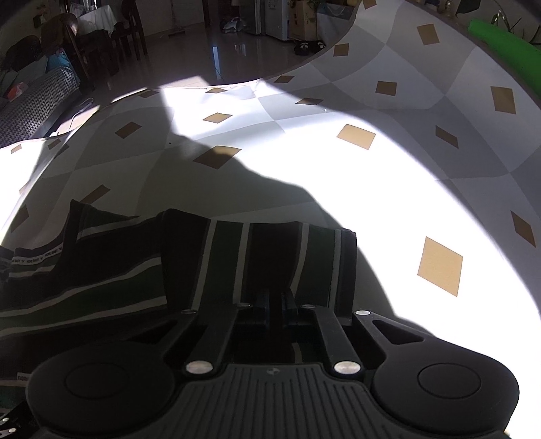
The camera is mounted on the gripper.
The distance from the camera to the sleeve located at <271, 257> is 7.5 inches.
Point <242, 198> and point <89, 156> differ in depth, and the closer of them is point <242, 198>.
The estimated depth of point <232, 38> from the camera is 88.2 inches.
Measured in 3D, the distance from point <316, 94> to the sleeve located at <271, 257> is 16.6 inches.
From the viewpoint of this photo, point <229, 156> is 10.8 inches away.
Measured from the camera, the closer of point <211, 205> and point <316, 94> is point <211, 205>.
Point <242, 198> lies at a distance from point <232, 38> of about 119.3 inches.
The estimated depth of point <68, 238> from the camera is 6.9 inches.
